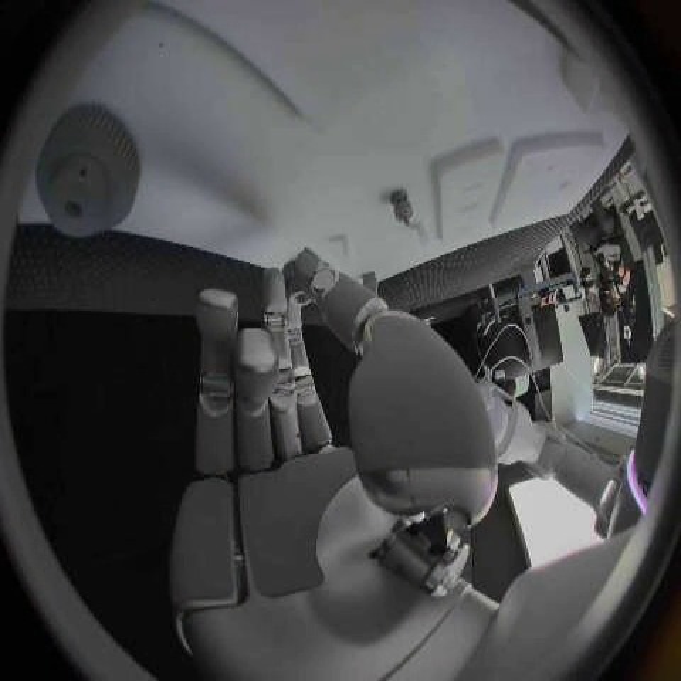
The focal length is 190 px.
1. Which of the spot at (478, 281) and the spot at (407, 236) is at the greater distance from the camera?
The spot at (478, 281).
2. how far away is the spot at (273, 239) from the camera in this shot
Approx. 14.2 centimeters.
3. I'd like the distance from the camera to the spot at (222, 190).
Approx. 8.5 centimeters.
